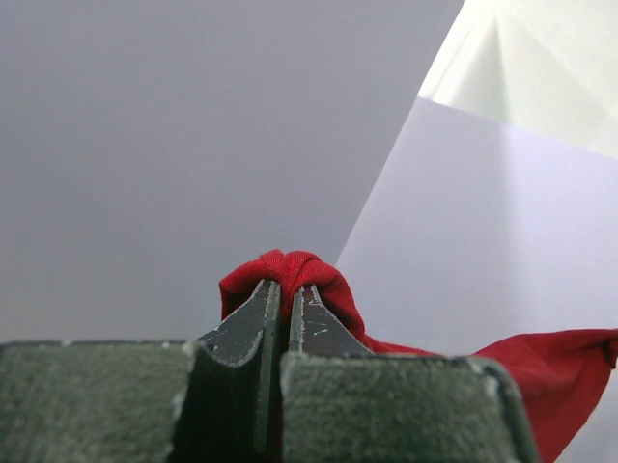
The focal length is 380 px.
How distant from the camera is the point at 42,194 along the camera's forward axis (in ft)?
1.97

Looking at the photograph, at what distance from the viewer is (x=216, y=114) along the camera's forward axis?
2.328ft

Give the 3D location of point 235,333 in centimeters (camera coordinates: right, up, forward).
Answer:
(-1.6, -2.2, 8.5)

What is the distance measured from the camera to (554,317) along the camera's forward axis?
74.7cm

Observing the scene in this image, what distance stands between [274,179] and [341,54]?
308 mm

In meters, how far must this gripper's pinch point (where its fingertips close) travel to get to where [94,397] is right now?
0.12

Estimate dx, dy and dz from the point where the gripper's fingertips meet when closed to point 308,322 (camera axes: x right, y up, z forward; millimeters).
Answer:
(6, -4, -58)

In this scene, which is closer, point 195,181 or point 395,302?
point 195,181

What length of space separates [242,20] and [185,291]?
57.4cm

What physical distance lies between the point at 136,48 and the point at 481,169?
29.96 inches

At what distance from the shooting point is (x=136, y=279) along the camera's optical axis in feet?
2.54

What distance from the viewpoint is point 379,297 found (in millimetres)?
1040

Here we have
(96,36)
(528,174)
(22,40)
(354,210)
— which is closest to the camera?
(22,40)

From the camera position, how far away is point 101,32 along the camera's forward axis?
545 mm

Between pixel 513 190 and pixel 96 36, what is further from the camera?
pixel 513 190

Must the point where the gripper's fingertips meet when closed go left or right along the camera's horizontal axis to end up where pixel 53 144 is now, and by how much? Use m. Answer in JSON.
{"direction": "left", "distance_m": 0.385}

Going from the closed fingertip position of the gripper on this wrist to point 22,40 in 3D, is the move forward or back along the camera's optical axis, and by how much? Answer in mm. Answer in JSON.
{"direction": "forward", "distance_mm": 351}

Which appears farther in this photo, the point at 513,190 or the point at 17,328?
the point at 513,190

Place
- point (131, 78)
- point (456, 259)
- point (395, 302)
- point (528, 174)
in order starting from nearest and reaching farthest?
point (131, 78) → point (528, 174) → point (456, 259) → point (395, 302)

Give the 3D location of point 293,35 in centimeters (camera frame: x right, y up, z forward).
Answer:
(-2.8, 38.4, 72.4)

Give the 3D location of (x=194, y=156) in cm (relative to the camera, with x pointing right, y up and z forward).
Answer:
(-21.7, 14.8, 72.4)

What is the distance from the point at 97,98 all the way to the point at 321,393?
2.229ft

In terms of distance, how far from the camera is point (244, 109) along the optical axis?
73.9cm

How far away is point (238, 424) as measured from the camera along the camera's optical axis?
57 millimetres

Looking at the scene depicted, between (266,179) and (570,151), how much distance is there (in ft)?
2.11

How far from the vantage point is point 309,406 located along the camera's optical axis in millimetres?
30

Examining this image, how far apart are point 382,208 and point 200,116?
57.7 cm
